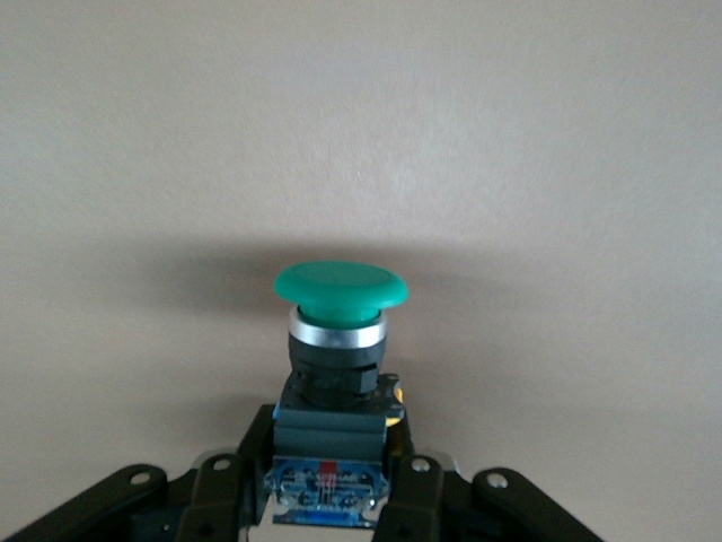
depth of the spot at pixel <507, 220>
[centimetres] 18 centimetres.
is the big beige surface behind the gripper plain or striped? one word Plain
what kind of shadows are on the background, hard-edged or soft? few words Soft, blurry-edged shadows
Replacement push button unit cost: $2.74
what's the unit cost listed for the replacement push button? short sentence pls The listed unit cost is $2.74.
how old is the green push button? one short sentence I can't tell its age from the photo.
